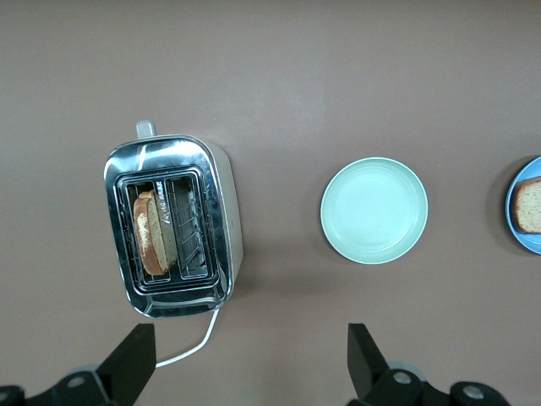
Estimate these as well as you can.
Hey, the gripper's getting a bit close to the toaster — which way should it scoot sideways to back off? Return JSON.
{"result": "right"}
For the gripper to back away from the toaster, is the correct image-space direction up or down? Return JSON.
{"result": "down"}
right or left: gripper position relative to the bread slice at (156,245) in the photo? Return JSON.
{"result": "right"}
Judging by the image, which way, down or up, should the toaster go to reach the bread slice? Return JSON.
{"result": "down"}
